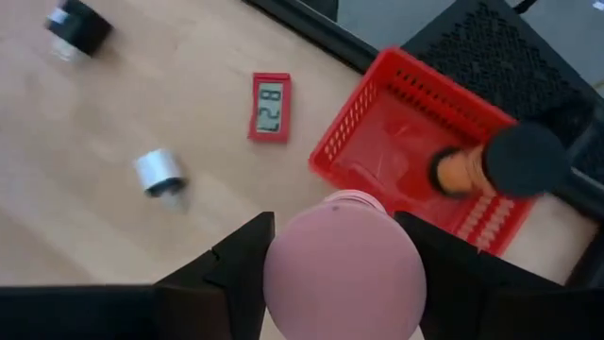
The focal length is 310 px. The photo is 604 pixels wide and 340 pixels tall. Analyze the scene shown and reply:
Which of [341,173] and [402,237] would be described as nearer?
[402,237]

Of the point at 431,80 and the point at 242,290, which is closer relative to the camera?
the point at 242,290

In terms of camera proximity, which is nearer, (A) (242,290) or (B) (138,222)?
(A) (242,290)

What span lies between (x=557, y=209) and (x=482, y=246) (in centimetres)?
9.9

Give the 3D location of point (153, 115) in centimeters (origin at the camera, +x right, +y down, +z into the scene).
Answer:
(-14.5, -5.5, 29.5)

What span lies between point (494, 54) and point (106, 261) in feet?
2.17

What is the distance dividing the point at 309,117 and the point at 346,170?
0.198 ft

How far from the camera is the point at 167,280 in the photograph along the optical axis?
0.06 meters

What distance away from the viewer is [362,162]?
0.28 metres

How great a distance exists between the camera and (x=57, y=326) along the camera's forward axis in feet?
0.12

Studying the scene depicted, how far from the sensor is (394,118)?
27.6 centimetres

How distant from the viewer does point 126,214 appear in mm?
288

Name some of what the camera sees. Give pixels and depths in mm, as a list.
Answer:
- black cap [499,165]: 169 mm

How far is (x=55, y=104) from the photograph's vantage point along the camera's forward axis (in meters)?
0.30

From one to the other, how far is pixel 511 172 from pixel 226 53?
25.5 centimetres

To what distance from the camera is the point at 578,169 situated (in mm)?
259

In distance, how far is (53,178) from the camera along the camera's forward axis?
295 mm

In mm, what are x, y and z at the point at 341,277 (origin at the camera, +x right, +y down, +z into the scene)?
(10, 29, 84)
